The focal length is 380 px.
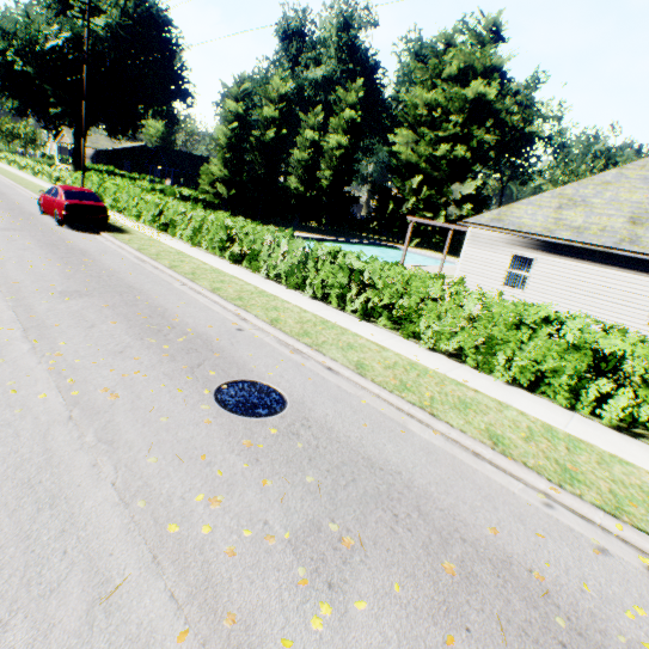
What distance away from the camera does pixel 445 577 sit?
3.73m

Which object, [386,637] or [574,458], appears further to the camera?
[574,458]

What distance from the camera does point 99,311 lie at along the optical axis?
25.8 ft

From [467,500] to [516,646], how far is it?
1.62m

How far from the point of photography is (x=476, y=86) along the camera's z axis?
37.8 meters

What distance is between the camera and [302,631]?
2986 millimetres

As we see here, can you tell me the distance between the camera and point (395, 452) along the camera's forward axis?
544cm

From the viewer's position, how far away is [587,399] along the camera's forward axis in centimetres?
761

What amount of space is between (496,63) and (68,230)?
144ft

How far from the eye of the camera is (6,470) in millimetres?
3675

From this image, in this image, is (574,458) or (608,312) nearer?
(574,458)

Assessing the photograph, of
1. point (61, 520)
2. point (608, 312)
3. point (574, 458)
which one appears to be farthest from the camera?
point (608, 312)

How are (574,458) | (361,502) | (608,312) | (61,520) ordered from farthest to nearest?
(608,312), (574,458), (361,502), (61,520)

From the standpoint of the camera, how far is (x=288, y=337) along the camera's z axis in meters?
8.44

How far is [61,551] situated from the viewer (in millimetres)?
3088

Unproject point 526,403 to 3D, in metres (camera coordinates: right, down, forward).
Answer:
(3.90, 1.51, 7.77)

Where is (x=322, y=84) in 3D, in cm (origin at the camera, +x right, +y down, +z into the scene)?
(-34, -2864, 4404)

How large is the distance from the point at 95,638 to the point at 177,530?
0.95 meters

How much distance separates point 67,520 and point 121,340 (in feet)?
13.3

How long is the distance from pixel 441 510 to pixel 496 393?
4.02 meters

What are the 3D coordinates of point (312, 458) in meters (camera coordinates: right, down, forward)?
(-0.16, 1.67, 4.91)

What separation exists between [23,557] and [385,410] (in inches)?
193

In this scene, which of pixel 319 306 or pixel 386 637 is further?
pixel 319 306
